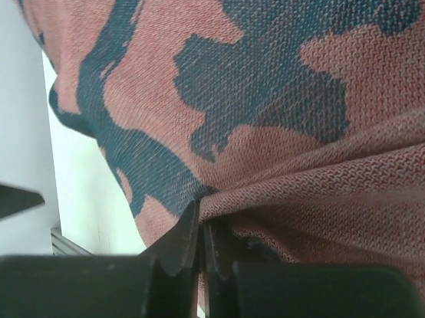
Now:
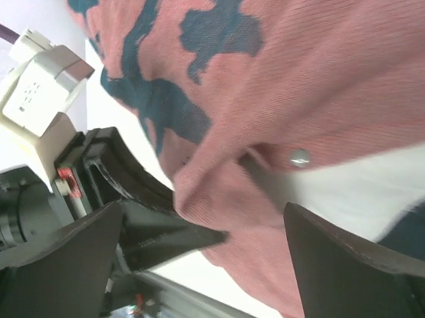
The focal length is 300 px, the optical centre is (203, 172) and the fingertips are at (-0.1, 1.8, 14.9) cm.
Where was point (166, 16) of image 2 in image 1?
[150, 38]
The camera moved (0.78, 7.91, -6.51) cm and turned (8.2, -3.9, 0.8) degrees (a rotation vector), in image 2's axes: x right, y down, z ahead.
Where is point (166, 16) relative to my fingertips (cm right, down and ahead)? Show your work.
In image 1: (150, 38)
Lens distortion: small
Corrected for the turn = (150, 38) rotated by (-8.2, 3.9, -0.8) degrees = (172, 88)
Parallax in y = 88 - 16 = 72 px
Pixels from centre = 88 - 172 = -84 px
Depth = (focal length * move down - pixels from centre * move ahead) / parallax = (300 * 7.91 - (-84) * (-6.51)) / 72 = (2373 - 546.84) / 72 = 1826.16 / 72 = 25.4 cm
Right of the camera = (x - centre x) * depth / focal length = (166 - 203) * 25.4 / 300 = -3.1 cm
Down from the camera = (y - centre y) * depth / focal length = (16 - 172) * 25.4 / 300 = -13.2 cm
From the fingertips = (right, down, depth) - fingertips = (-3.1, -13.2, 25.4) - (-0.1, 1.8, 14.9) = (-3.0, -15.0, 10.5) cm
Would the fingertips close on that exact spot? no
